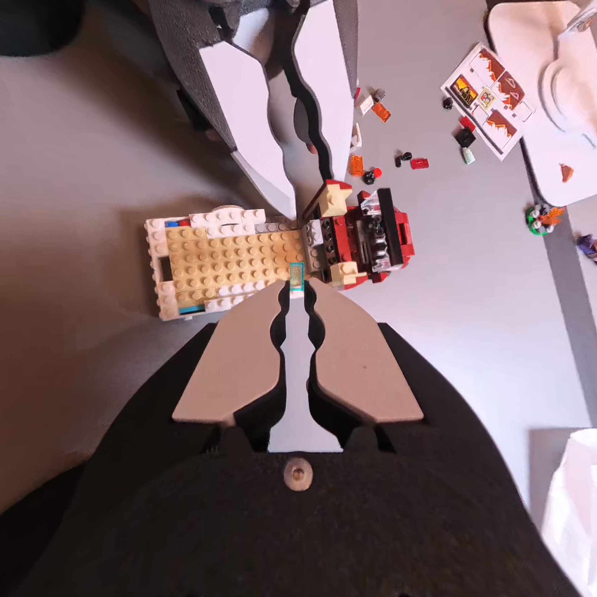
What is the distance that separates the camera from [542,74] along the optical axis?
0.279 m

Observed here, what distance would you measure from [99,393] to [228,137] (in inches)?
6.80

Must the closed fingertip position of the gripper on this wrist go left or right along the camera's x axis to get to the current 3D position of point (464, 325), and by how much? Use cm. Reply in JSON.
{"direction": "right", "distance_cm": 15.8}

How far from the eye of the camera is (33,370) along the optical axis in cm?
15.2

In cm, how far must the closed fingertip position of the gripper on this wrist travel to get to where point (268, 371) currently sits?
7.5

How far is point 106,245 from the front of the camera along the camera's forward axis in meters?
0.166

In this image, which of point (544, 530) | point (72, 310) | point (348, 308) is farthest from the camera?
point (544, 530)

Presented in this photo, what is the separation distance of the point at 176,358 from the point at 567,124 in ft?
1.471

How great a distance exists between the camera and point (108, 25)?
0.175 m

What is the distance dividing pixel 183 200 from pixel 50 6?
0.133 meters

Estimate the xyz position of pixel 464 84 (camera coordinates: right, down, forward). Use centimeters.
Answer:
(16.9, -21.7, 25.4)

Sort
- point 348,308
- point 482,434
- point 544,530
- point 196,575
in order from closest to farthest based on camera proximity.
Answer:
point 196,575
point 482,434
point 348,308
point 544,530

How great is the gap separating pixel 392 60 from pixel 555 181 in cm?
21.9

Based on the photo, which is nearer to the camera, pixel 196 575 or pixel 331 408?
pixel 196 575

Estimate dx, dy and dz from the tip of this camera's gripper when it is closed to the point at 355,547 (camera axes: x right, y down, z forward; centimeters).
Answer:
(1.0, 4.9, -10.4)

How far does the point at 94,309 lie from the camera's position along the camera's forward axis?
16.2 cm

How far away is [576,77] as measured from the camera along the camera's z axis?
0.281 m

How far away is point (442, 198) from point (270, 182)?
0.183 metres

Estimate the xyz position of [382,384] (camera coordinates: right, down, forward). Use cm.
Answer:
(2.4, 2.5, 7.2)

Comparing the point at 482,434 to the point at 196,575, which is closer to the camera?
the point at 196,575

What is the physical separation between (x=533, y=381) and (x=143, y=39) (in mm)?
451

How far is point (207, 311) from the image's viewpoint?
159 mm

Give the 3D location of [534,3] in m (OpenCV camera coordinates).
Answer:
(0.267, -0.333, 0.283)

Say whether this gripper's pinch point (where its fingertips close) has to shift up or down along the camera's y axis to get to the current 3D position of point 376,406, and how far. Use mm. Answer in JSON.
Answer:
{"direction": "down", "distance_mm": 37}

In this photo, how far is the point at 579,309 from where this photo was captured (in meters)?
0.280

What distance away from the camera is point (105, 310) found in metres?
0.164

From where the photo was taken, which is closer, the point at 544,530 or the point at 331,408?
the point at 331,408
